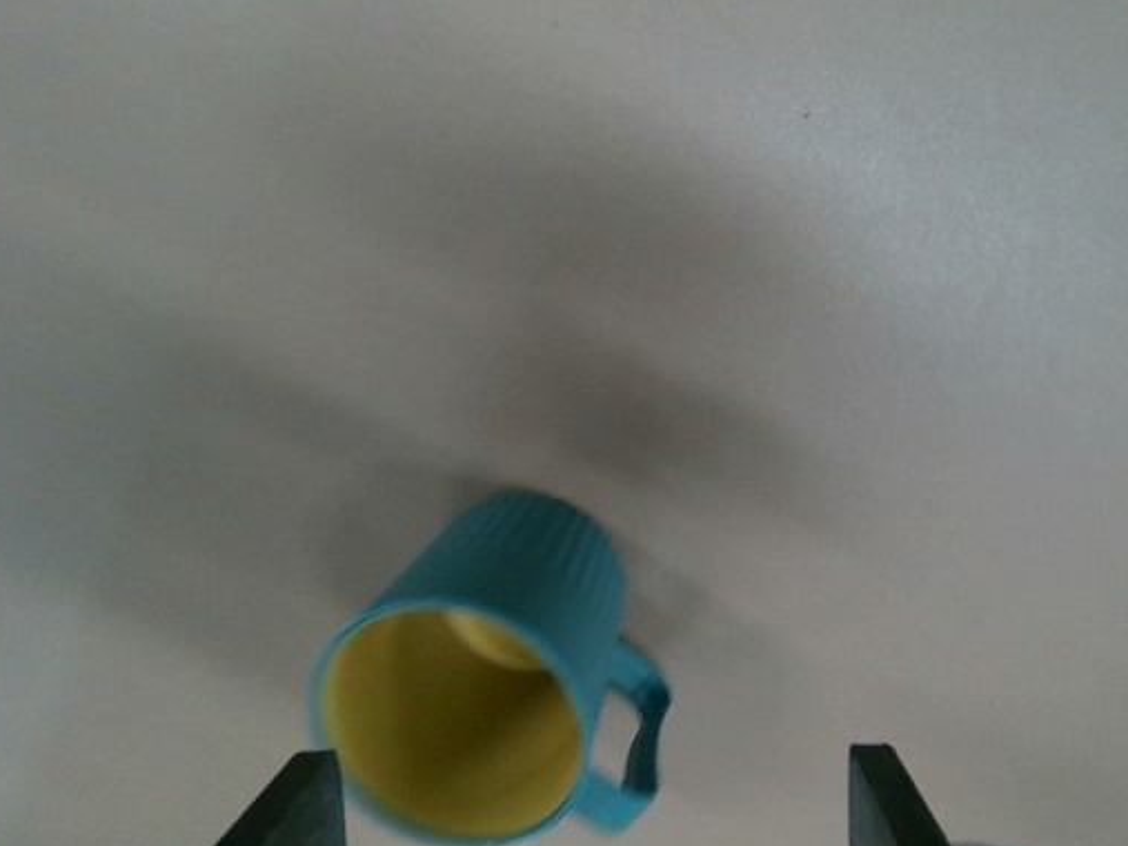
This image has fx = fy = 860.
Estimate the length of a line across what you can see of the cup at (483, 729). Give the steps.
True size ≈ 10.6 cm
Endpoints: (391, 822), (624, 589)
Size in pixels = √((624 - 391)² + (822 - 589)²) = 330 px
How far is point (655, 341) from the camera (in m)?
0.299
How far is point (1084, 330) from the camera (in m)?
0.281
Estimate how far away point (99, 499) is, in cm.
34.2
